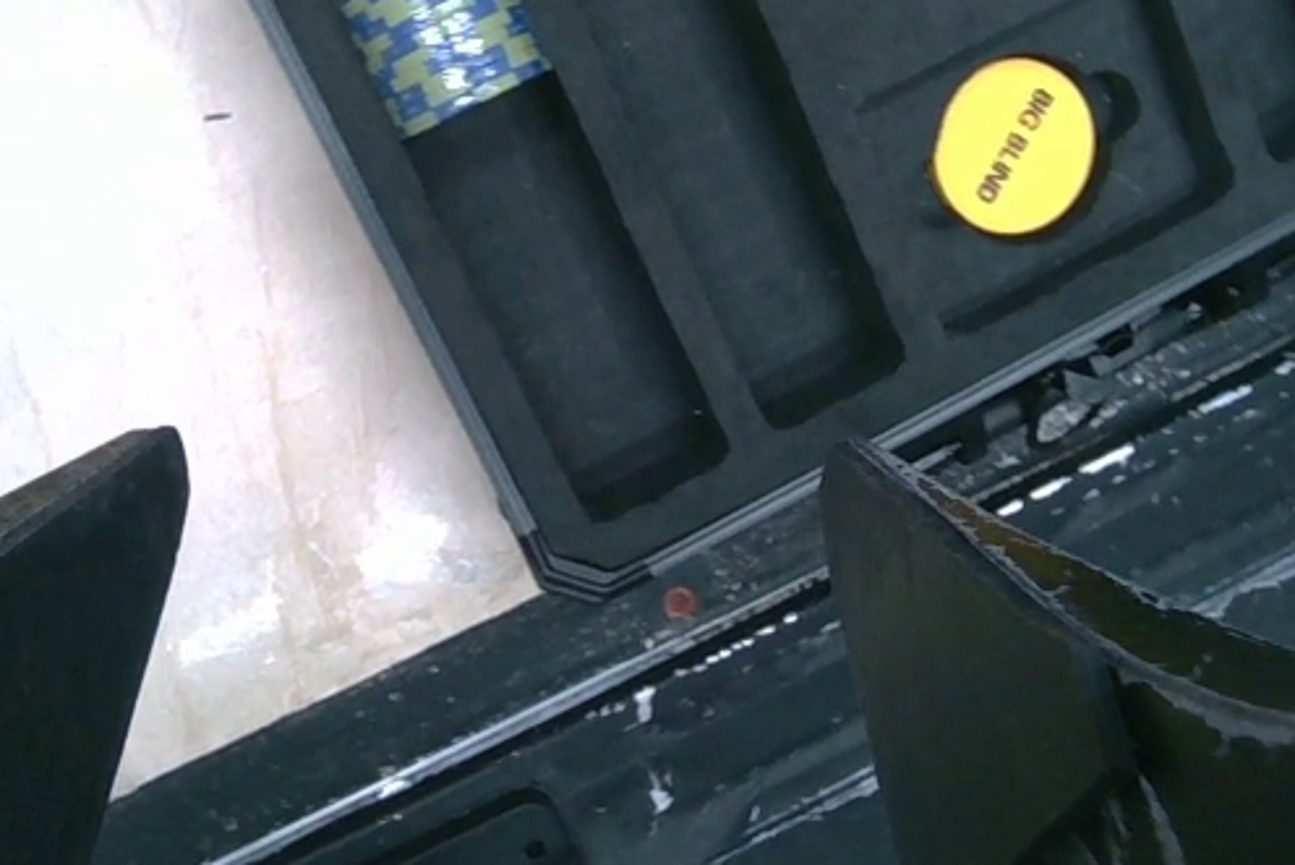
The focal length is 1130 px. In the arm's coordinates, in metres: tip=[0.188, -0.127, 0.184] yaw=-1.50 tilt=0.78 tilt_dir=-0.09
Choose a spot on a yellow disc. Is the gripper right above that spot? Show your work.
Yellow disc: pixel (1016, 147)
Where the gripper would land: (444, 332)
Error right in the image ≈ 0.158 m
Error up in the image ≈ 0.047 m
Image right, in the arm's axes = (cos(yaw), sin(yaw)) = (cos(-1.50), sin(-1.50)) = (0.071, -0.997)
Image up, in the arm's axes = (-sin(yaw), cos(yaw)) = (0.997, 0.071)
Move = error right × image right + error up × image up = 0.158 × (0.071, -0.997) + 0.047 × (0.997, 0.071) = (0.058, -0.154) m
New position = tip + move = (0.188, -0.127) + (0.058, -0.154) = (0.246, -0.281) m
Distance to move = √(0.058² + (-0.154)²) = 0.165 m
Lined up (within 0.02 m)? 0.165 ≥ 0.02, so no
